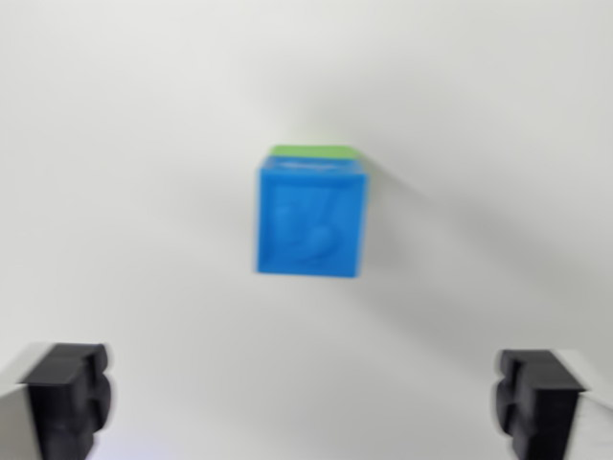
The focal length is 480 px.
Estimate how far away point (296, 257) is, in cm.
24.1
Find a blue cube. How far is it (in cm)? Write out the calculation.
Position in the image: (311, 186)
Endpoints: (259, 208), (365, 213)
Size in the image = √((365 - 259)² + (213 - 208)²) = 106 px
Actual size ≈ 5.2 cm
Depth = focal length × actual size / size in the image = 480 × 5.2 / 106 = 23.5 cm
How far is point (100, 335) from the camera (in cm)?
37.2
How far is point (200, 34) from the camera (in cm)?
31.1
